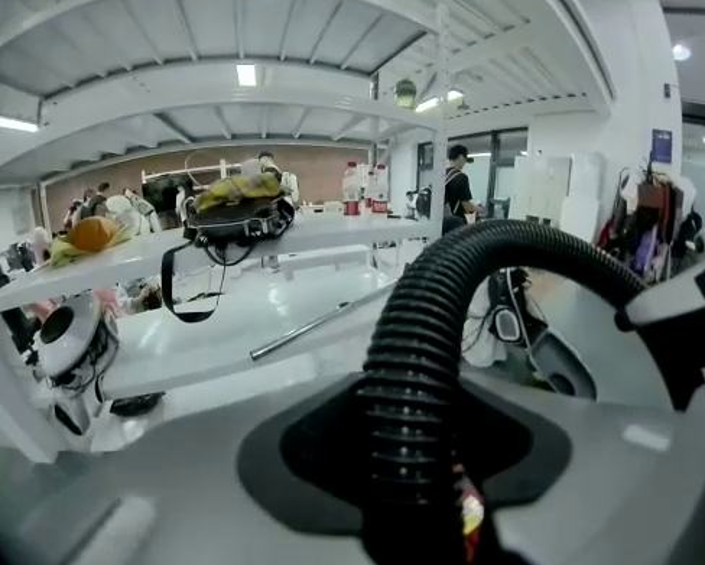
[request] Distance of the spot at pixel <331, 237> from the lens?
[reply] around 685 mm
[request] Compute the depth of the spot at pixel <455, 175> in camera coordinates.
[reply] around 1695 mm
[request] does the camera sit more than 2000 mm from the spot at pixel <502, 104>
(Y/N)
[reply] Y
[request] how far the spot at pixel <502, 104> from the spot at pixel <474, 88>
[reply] around 806 mm
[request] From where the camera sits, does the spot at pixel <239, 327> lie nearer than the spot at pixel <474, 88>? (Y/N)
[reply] Y
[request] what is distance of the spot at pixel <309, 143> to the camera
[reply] around 1063 mm
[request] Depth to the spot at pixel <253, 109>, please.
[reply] around 627 mm
